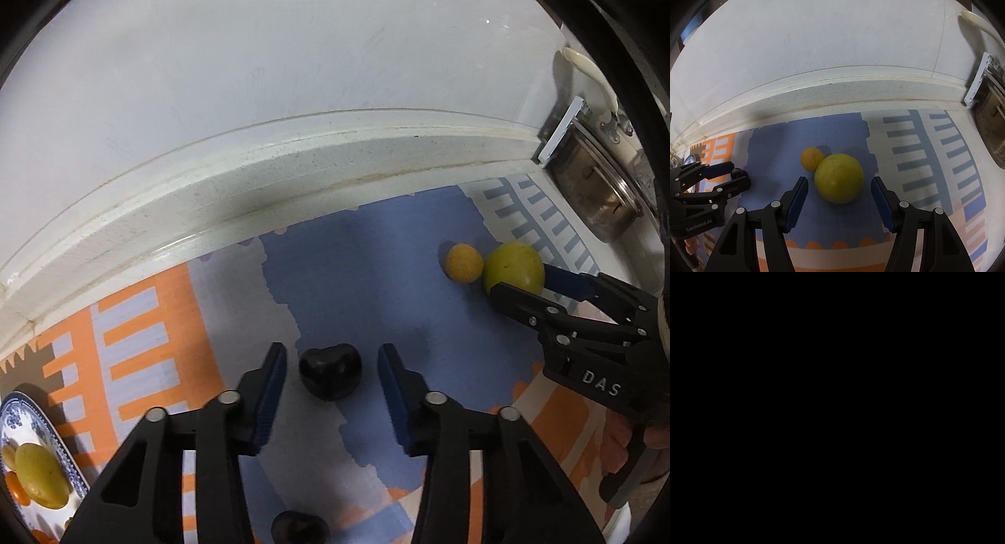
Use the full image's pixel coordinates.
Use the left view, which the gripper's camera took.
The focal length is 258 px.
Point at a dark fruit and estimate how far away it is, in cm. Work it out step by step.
Pixel: (329, 371)
Endpoints: (300, 378), (362, 368)
Span in the image = √((362 - 300)² + (378 - 368)²) = 63 px
Real span ≈ 2.9 cm
Distance = focal length · real span / span in the image = 258 · 2.9 / 63 = 11.9 cm
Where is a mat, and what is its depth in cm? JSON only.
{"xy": [377, 272], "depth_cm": 16.4}
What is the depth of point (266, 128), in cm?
14.2
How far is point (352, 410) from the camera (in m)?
0.12
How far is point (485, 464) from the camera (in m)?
0.06
